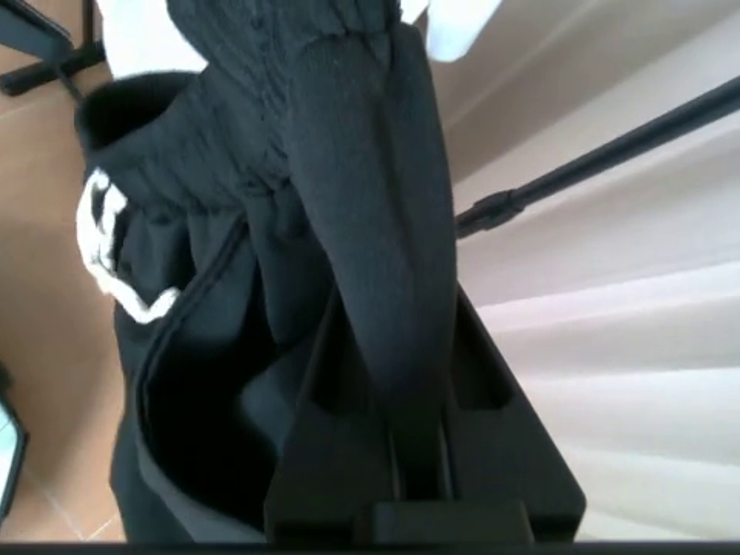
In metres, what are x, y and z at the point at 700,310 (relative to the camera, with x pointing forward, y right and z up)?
(0.636, 0.418, -0.042)

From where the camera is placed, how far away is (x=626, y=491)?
99.1 cm

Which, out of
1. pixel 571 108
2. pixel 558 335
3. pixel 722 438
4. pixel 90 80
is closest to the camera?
pixel 571 108

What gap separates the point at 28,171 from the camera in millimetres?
1042

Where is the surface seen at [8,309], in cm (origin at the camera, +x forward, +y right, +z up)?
(97.8, -73.6, -6.4)

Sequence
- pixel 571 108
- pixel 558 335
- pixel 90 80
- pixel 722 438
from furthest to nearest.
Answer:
pixel 90 80 > pixel 558 335 > pixel 722 438 > pixel 571 108

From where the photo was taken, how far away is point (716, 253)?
574 millimetres

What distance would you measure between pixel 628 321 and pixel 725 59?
413 millimetres

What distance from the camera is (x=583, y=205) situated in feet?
2.427

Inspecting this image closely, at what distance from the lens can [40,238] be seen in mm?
1030

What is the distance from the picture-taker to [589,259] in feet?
2.382

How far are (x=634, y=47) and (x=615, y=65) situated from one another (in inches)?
0.93

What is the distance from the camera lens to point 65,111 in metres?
1.102

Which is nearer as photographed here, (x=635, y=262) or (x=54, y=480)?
(x=635, y=262)

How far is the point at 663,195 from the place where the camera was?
62.4cm

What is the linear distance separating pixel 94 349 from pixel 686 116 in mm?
1096

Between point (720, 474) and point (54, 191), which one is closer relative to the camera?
point (720, 474)

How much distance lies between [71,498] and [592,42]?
1181mm

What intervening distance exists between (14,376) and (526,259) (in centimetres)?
100.6

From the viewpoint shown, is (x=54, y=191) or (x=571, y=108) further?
(x=54, y=191)

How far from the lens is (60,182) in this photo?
3.502ft

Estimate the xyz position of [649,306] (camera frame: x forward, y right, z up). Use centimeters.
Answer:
(69.7, 38.8, -3.9)

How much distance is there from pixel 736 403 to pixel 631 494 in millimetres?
414
